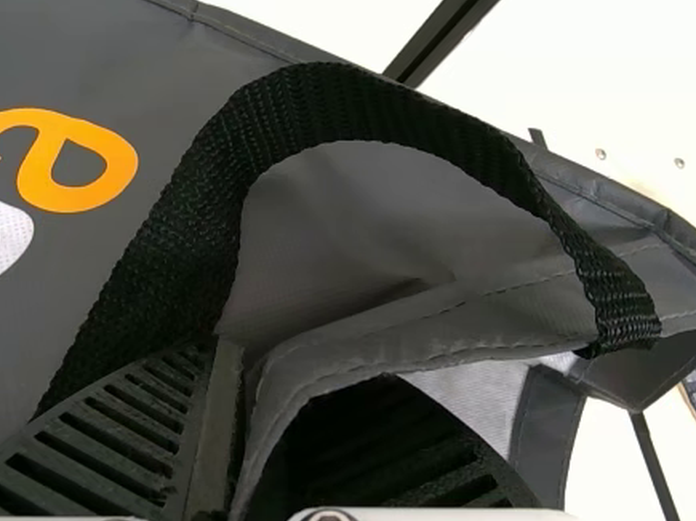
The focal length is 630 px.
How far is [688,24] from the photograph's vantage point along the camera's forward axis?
20.21 inches

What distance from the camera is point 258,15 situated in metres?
0.395

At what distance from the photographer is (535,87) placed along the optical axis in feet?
1.788

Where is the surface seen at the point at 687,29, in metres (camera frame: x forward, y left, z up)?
(0.520, -0.266, 0.181)

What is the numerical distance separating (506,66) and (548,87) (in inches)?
2.47

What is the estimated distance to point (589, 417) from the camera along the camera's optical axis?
49.4 cm

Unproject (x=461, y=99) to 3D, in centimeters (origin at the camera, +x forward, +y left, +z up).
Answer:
(53.4, -9.3, 13.3)

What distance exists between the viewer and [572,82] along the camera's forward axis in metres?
0.551

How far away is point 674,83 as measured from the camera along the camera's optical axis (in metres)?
0.597

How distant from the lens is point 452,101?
0.533 meters

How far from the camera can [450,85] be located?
511 mm

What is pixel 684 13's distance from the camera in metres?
0.498

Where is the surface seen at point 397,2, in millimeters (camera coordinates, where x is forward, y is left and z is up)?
(413, -31, 166)
